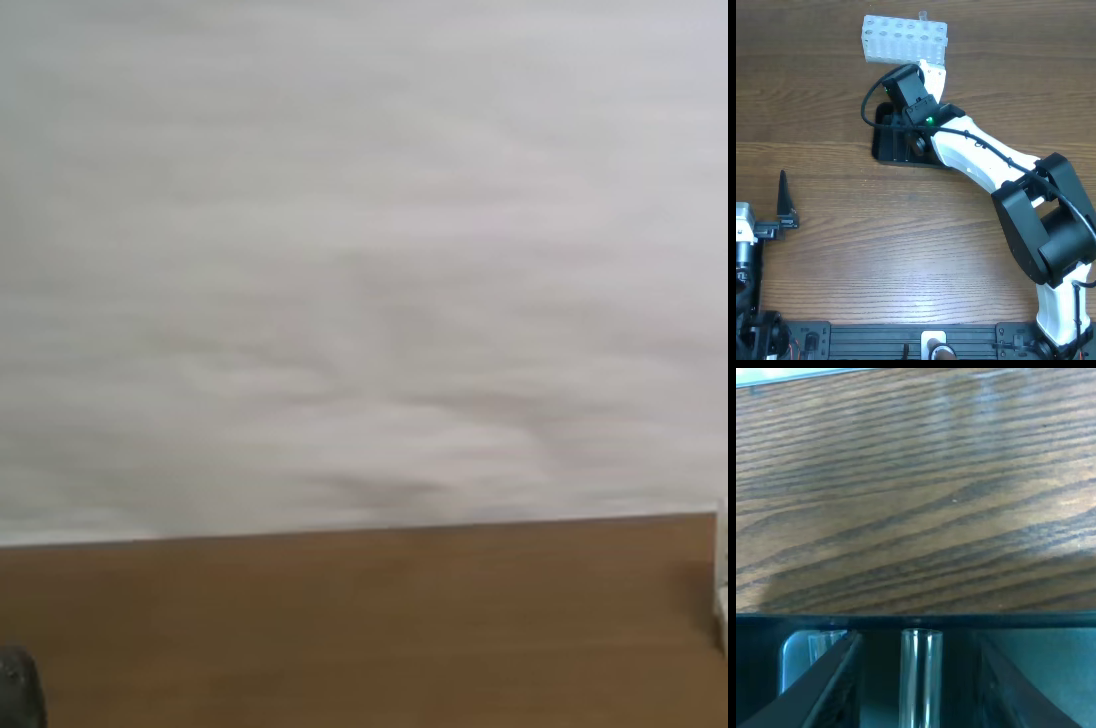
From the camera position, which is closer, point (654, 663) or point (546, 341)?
point (654, 663)

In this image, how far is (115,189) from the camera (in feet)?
2.136

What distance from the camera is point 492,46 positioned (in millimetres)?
587

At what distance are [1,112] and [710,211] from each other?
1.682 ft

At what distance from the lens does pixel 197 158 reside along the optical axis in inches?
25.04

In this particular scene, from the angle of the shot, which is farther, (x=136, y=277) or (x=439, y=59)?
(x=136, y=277)

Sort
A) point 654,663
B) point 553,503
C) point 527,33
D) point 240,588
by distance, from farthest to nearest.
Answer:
point 553,503 → point 240,588 → point 527,33 → point 654,663

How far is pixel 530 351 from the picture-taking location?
0.641 metres

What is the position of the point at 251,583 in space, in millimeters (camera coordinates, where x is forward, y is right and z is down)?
(631, -80, 159)

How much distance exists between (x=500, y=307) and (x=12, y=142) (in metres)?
0.373

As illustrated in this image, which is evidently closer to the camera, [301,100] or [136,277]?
[301,100]

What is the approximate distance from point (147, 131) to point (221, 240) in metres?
0.091

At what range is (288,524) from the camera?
0.711 metres

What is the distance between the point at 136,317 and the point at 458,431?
0.260 meters

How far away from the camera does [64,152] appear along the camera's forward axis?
0.649 meters

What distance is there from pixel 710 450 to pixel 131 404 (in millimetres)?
454

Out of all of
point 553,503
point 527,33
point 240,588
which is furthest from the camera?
point 553,503

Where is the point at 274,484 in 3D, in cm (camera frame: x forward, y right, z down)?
(70.1, -6.9, 9.7)

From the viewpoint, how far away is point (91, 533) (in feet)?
2.419

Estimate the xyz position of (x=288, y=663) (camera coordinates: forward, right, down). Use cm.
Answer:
(53.1, -4.5, 18.3)

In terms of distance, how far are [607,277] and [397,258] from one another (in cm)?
15.4

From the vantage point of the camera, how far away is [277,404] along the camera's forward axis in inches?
26.83

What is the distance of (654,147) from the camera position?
1.933ft
